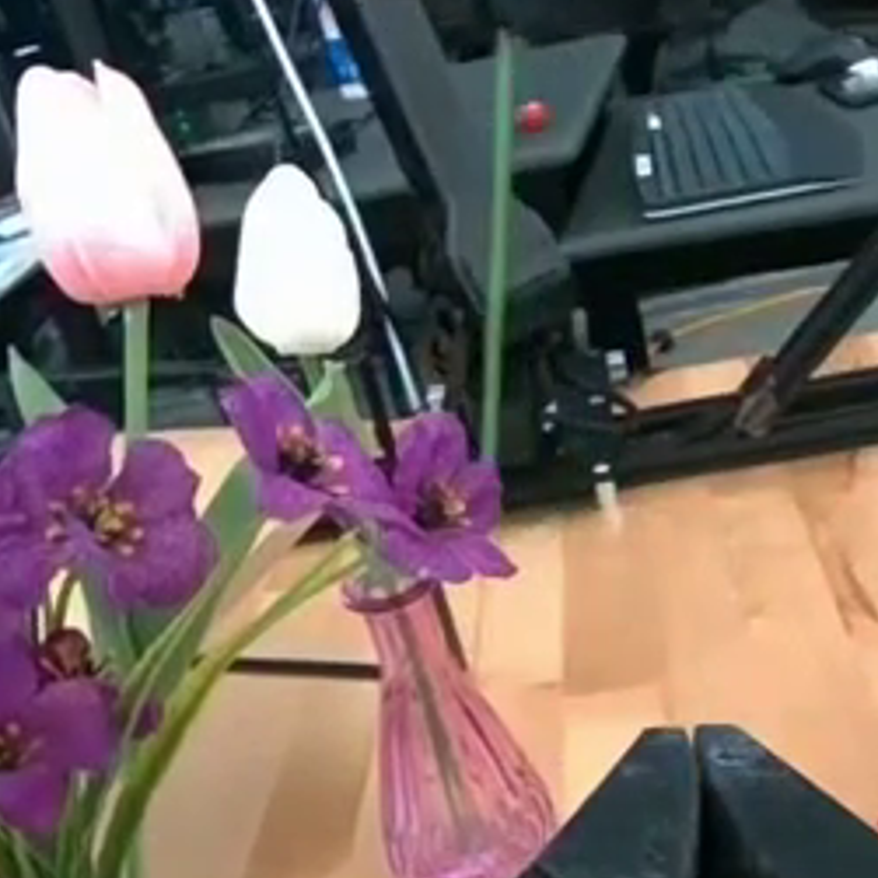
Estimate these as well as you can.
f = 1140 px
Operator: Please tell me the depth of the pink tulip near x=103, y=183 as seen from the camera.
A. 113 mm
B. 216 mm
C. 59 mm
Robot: B
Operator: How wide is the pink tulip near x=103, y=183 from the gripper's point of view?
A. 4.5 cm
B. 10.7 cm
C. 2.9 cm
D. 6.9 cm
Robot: C
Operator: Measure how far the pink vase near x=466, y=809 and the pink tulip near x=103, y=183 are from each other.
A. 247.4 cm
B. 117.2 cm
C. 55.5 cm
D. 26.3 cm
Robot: D
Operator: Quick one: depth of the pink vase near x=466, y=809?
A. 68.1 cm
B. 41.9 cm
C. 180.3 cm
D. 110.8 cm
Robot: B
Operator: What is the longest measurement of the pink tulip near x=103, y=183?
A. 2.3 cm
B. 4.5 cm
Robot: B
